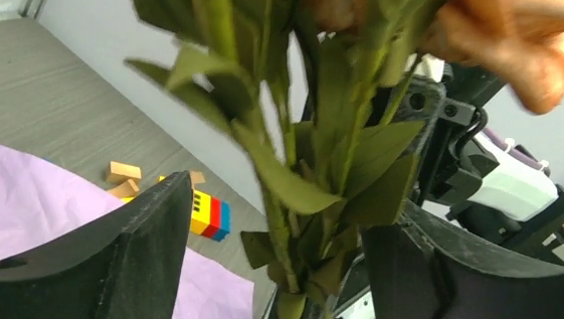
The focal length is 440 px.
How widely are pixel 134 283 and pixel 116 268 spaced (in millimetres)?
12

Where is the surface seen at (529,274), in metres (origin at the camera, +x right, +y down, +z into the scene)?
(0.035, 0.016, 0.063)

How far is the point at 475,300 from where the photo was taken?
64 millimetres

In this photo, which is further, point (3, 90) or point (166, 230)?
point (3, 90)

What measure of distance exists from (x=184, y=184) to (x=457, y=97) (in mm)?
203

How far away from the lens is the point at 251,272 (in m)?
0.760

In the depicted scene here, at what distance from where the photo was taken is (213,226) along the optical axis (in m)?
0.736

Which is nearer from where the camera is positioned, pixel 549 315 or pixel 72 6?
pixel 549 315

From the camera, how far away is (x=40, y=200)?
57.6cm

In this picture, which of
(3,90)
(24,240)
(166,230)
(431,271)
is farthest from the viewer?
(3,90)

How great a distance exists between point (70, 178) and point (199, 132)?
0.310 meters

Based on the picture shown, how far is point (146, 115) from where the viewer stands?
0.876 meters

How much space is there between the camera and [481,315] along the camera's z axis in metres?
0.063

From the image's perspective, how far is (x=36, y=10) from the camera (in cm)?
87.4

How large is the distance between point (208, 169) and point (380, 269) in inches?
31.00

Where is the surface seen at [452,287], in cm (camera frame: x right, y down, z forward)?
(2.8, 2.1, 7.2)

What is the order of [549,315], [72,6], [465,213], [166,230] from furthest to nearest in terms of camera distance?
[72,6], [465,213], [166,230], [549,315]

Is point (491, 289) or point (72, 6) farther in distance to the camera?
point (72, 6)

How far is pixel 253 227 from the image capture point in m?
0.845

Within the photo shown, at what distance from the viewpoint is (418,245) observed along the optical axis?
0.289 feet

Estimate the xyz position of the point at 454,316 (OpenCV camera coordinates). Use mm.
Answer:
(28, 25, 72)

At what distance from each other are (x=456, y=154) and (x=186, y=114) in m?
0.655

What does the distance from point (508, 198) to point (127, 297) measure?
43.3 centimetres
